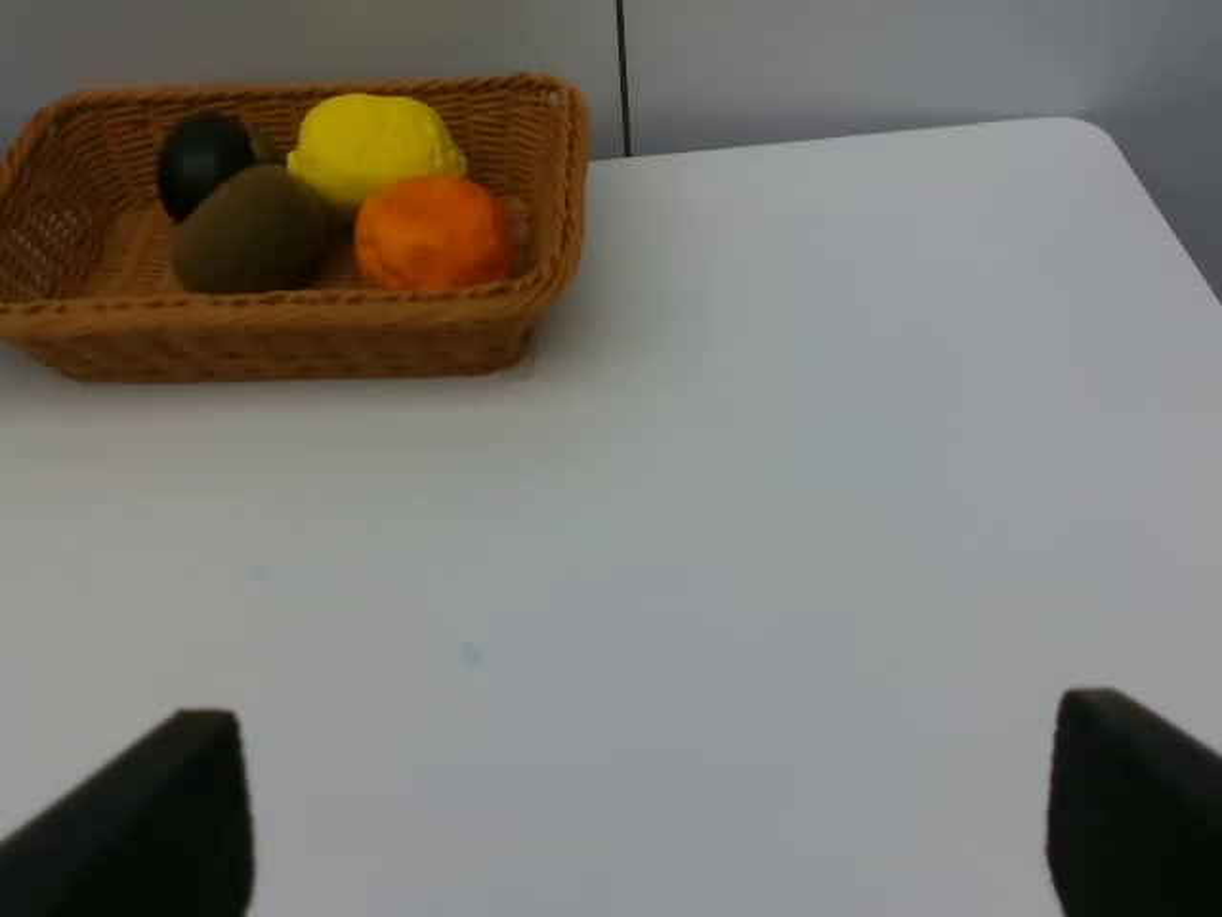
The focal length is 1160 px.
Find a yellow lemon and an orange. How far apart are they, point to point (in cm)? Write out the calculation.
Yellow lemon: at (363, 142), depth ≈ 57.3 cm
Orange: at (430, 234), depth ≈ 52.1 cm
Difference across the image ≈ 6.8 cm
Depth difference = 57.3 − 52.1 = 5.2 cm
Straight-line distance = √(difference across the image² + depth difference²) = √(6.8² + 5.2²) = 8.6 cm
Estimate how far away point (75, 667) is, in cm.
45.3
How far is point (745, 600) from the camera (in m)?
0.457
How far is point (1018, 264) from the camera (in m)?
0.583
